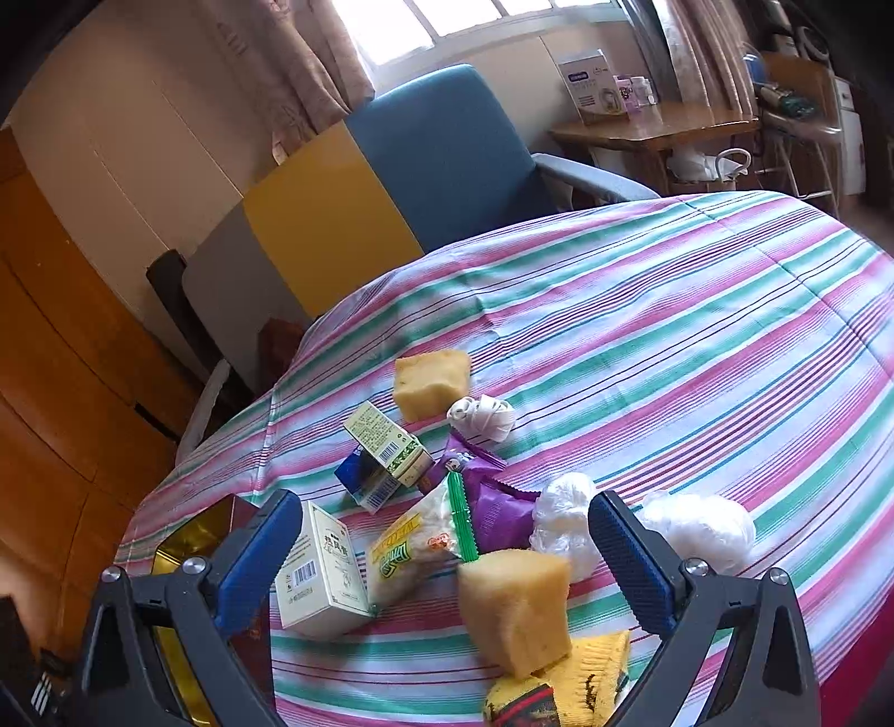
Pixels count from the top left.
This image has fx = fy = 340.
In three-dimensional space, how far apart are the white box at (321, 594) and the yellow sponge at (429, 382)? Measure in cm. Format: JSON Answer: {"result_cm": 19}
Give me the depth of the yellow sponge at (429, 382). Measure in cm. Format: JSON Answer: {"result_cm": 30}
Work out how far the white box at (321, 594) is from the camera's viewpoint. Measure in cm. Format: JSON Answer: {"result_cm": 18}
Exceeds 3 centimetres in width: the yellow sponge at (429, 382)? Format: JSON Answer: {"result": true}
